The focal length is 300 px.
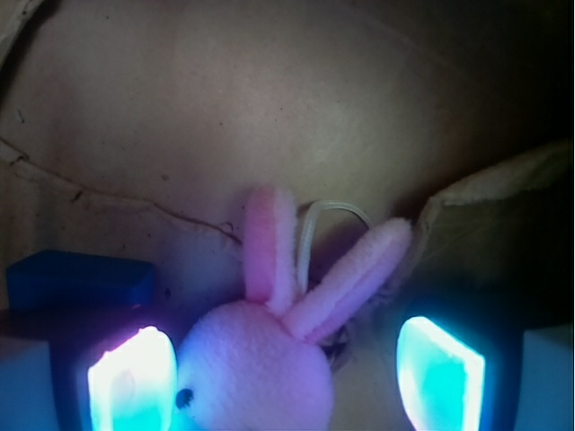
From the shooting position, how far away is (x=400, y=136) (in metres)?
0.09

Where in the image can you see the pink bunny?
(269, 346)

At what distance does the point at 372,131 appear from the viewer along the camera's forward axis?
87mm

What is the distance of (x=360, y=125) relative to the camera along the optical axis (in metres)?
0.09
